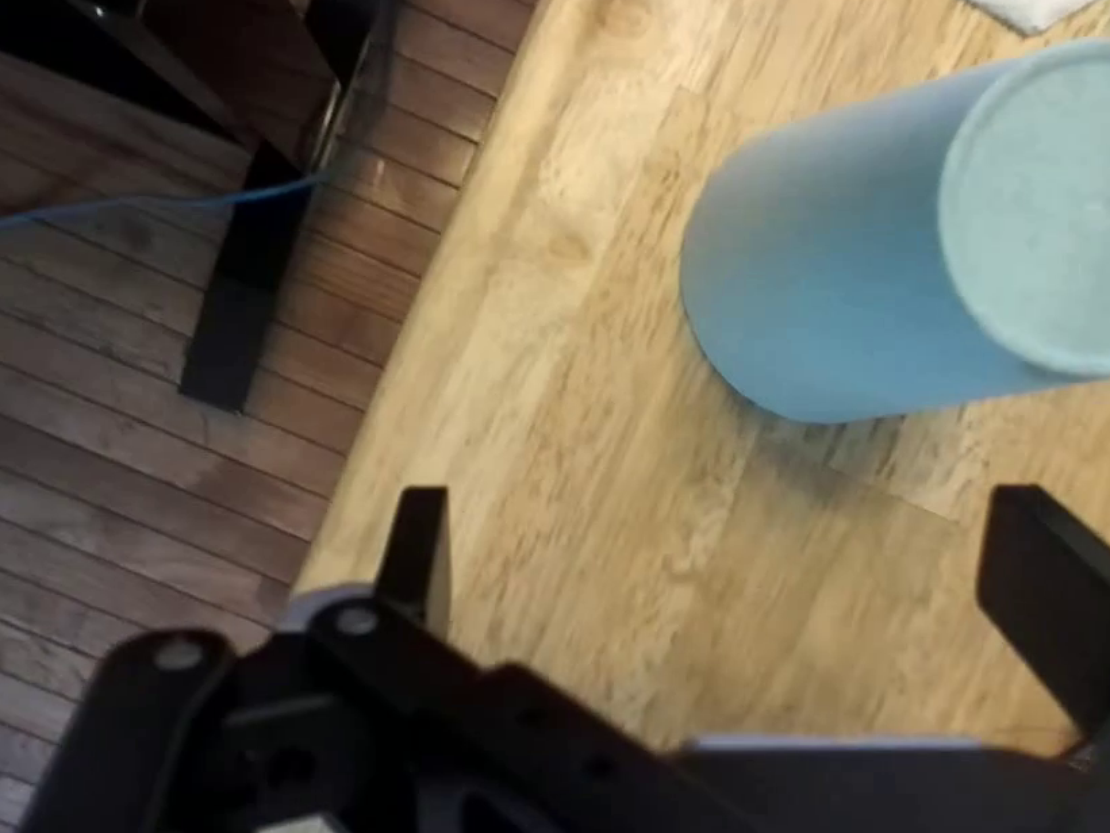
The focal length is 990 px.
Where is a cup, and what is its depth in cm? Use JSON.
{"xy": [975, 240], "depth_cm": 15.5}
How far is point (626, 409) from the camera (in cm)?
28.4
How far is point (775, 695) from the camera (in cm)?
29.2
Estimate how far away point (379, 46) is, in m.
1.193
